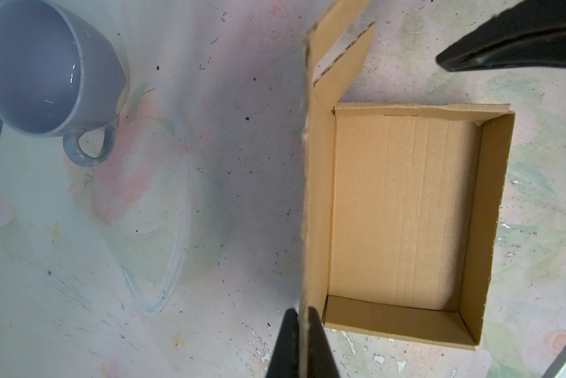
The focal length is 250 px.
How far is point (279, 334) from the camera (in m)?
0.079
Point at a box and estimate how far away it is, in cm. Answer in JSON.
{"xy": [406, 166], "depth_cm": 25.6}
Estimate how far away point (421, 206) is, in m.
0.259
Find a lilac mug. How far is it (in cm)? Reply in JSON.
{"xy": [55, 84], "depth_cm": 29.4}
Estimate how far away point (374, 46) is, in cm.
25.6
